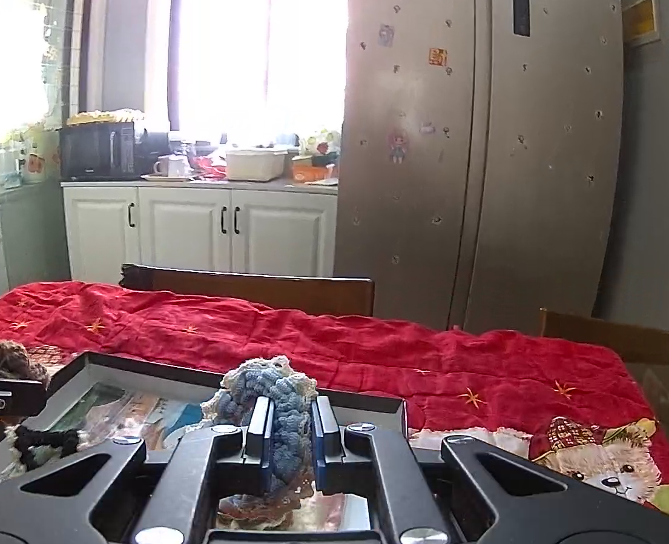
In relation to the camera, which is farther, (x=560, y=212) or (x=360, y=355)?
(x=560, y=212)

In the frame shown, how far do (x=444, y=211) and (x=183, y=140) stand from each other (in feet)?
4.47

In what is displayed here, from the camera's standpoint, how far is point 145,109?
2.11 metres

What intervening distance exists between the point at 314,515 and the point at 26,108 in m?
2.31

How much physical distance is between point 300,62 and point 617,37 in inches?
58.02

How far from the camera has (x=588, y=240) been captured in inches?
52.10

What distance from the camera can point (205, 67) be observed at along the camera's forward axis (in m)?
2.15

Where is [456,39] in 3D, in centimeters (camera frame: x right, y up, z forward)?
(38.0, 70.4, 120.8)

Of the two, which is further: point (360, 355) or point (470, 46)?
point (470, 46)

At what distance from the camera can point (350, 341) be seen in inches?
21.65

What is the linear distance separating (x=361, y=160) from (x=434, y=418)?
3.483ft

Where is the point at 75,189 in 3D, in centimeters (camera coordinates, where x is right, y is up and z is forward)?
(-123.6, 41.6, 190.2)

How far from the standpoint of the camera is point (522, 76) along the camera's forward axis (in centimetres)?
121.2

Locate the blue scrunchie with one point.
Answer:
(282, 408)

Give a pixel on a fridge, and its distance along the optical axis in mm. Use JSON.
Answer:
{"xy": [473, 148], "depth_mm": 1301}

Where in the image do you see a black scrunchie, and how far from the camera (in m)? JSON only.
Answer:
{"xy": [46, 441], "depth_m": 0.280}

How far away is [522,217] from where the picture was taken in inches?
52.51

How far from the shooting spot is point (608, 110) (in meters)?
1.20

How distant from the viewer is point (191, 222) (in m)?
1.87

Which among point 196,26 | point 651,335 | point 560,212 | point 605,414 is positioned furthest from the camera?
point 196,26
